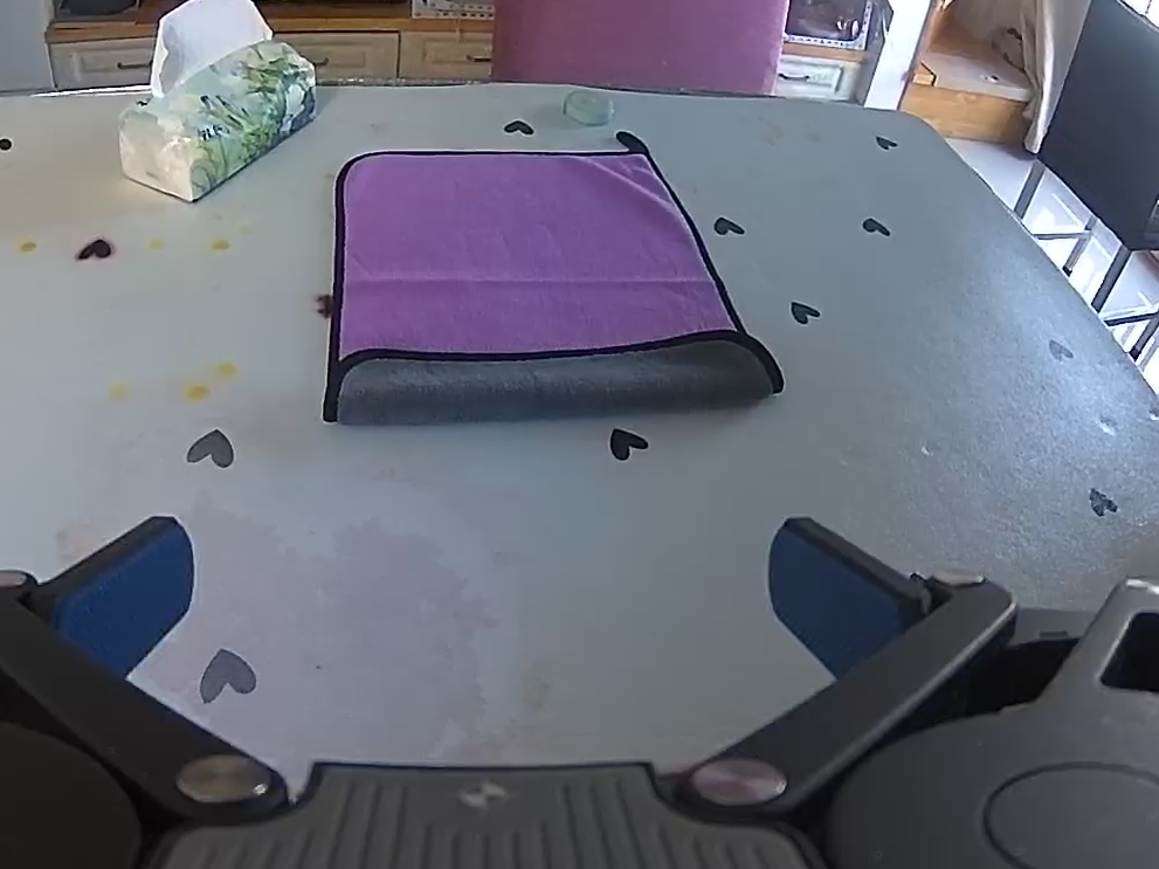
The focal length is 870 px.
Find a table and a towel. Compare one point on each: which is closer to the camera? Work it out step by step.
Table: pixel (1011, 406), depth ≈ 59.3 cm
Towel: pixel (537, 277), depth ≈ 65.3 cm
Comparison: 59.3 < 65.3
Closer: table
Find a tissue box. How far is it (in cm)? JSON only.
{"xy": [218, 125], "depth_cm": 68.2}
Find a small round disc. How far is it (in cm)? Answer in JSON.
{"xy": [586, 108], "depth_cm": 86.7}
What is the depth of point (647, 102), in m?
0.901
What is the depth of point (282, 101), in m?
0.739
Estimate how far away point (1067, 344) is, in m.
0.658
